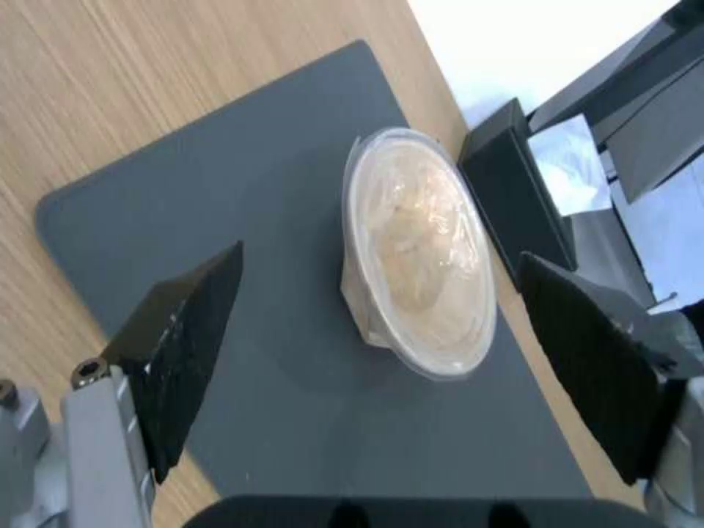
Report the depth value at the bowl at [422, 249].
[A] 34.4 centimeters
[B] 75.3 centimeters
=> A
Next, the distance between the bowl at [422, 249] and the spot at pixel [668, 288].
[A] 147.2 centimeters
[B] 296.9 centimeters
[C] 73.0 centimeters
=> B
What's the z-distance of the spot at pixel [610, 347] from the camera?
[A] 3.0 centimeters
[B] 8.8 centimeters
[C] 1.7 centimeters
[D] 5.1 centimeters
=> B
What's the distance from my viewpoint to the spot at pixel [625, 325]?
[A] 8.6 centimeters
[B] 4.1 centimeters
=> A
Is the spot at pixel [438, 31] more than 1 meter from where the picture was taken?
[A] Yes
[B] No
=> B
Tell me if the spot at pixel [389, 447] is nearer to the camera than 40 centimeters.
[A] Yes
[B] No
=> A
